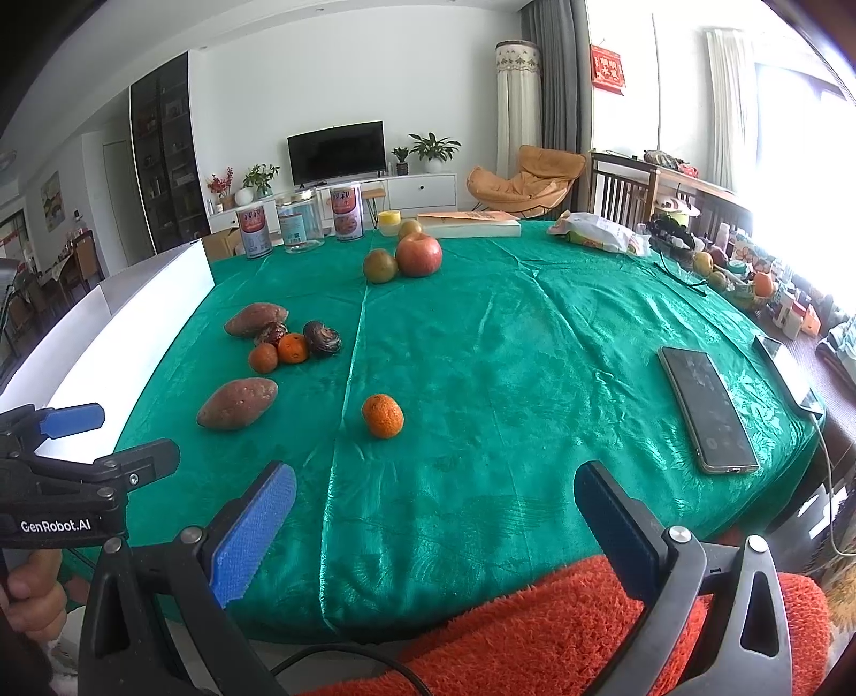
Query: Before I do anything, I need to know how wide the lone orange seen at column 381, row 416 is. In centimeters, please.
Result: 2.8 cm
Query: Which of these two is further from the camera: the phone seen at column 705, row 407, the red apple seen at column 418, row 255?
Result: The red apple
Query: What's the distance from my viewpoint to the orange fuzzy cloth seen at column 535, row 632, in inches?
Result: 4.2 in
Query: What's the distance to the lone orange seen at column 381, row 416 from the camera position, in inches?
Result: 8.9 in
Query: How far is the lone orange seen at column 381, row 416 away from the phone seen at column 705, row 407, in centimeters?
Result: 28.7 cm
